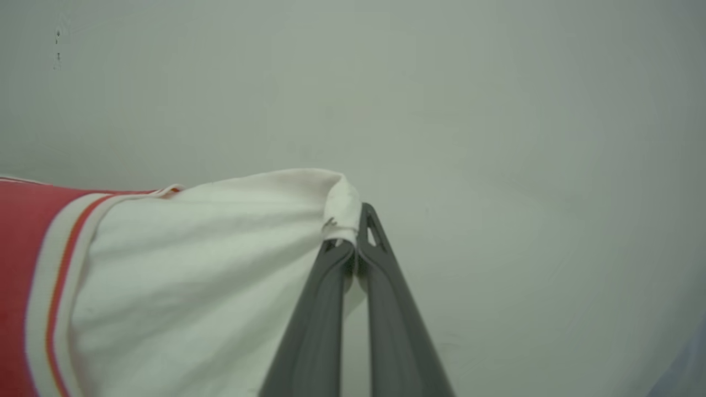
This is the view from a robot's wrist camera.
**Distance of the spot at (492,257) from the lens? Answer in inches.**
Around 18.4 inches.

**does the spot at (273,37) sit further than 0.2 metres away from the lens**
yes

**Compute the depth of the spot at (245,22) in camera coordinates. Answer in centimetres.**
37.6 centimetres from the camera.

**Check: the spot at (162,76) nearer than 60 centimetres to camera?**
yes

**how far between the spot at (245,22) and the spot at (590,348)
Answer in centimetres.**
Best guess: 89.3 centimetres.

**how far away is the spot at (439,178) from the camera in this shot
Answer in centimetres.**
It's about 42.2 centimetres away.

